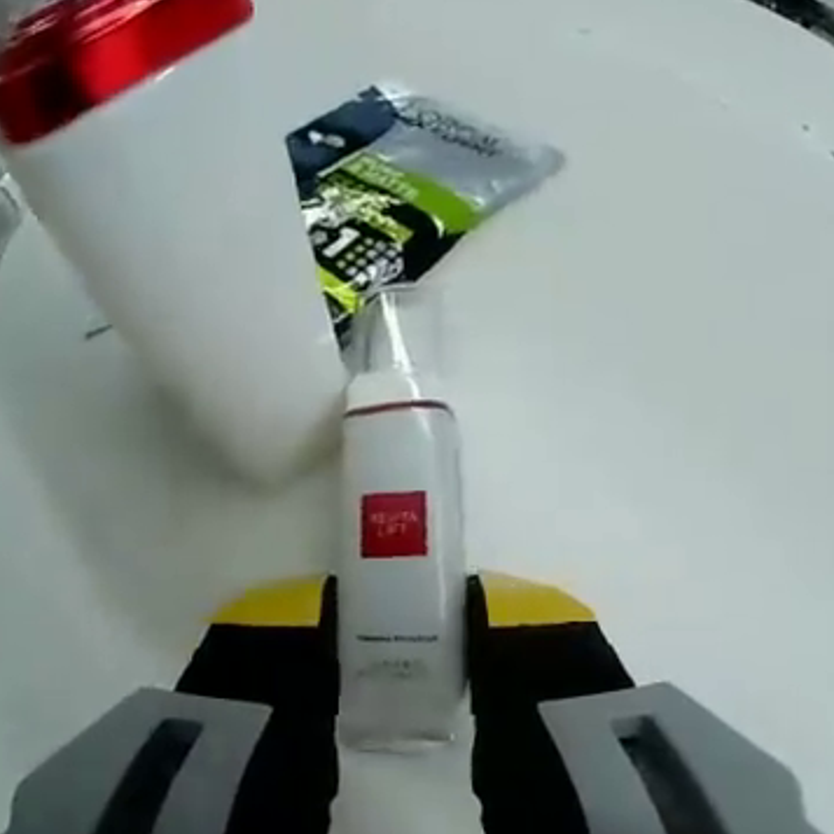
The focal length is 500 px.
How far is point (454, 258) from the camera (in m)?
0.186
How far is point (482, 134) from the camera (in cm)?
23.2
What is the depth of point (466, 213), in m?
0.196
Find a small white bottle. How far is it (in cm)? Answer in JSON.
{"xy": [400, 547], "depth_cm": 10.4}
